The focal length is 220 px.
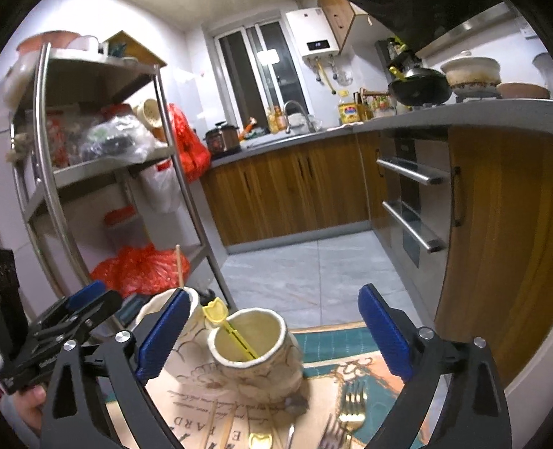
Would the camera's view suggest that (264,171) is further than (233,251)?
No

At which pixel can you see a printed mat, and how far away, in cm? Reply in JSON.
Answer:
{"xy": [203, 403], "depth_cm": 20.0}

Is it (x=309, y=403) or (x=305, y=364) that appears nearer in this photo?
(x=309, y=403)

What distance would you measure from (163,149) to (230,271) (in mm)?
1096

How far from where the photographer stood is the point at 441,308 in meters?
0.525

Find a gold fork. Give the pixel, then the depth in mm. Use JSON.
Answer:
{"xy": [353, 403], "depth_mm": 166}

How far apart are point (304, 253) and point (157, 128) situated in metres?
1.303

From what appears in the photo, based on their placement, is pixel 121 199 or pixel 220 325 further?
pixel 121 199

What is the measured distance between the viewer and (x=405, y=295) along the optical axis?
0.894 m

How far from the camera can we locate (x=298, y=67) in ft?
5.769

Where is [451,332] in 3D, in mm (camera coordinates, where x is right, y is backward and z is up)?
(524, -439, -317)

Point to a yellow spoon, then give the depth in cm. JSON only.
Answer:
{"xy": [228, 329], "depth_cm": 21.0}

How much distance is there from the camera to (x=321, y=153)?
143.9cm

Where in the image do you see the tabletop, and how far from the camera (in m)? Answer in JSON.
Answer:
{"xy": [385, 403], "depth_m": 0.152}

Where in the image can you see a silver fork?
(330, 439)

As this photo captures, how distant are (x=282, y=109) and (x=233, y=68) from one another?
731 millimetres

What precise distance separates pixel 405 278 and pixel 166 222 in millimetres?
1309

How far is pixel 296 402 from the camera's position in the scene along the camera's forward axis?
0.188 metres

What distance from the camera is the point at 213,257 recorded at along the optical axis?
93.2 cm

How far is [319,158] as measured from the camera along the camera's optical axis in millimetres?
1453

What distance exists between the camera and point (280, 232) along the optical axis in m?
1.700

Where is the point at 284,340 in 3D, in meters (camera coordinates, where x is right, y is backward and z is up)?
(0.007, -0.181, -0.106)

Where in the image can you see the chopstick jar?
(194, 310)
